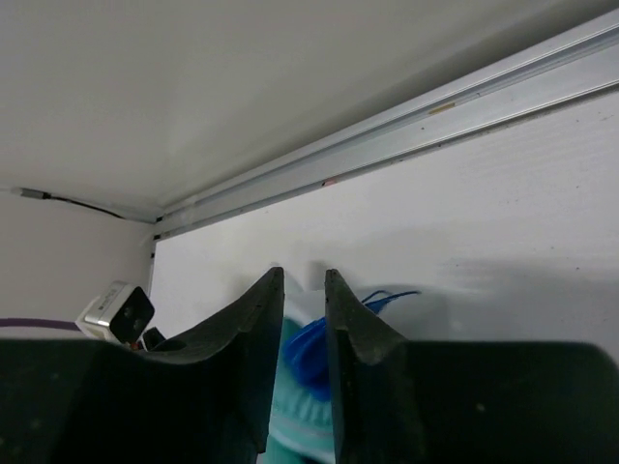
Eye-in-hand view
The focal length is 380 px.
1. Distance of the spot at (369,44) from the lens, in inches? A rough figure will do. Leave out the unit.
9
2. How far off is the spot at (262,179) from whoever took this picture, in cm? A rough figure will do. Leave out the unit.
40
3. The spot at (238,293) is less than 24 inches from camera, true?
yep
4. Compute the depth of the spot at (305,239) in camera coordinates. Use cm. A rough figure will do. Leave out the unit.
31
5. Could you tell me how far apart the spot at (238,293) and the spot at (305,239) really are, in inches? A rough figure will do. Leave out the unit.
4
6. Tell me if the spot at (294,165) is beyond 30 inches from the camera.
nope
